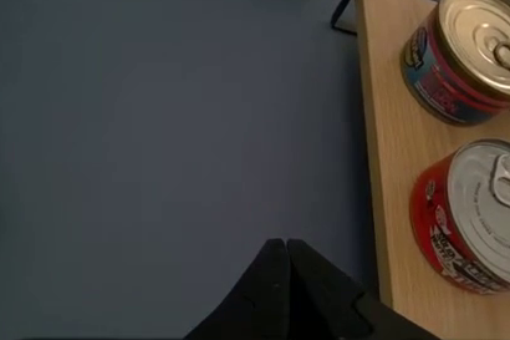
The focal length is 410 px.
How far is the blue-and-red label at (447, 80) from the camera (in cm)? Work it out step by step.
True size ≈ 7.1 cm
Opposite edges: (411, 38), (482, 121)
Size in the image = √((482 - 411)² + (121 - 38)²) = 109 px
Distance = focal length · true size / size in the image = 410 · 7.1 / 109 = 26.7 cm
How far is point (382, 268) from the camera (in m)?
0.224
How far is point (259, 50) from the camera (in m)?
0.309
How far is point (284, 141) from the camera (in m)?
0.284
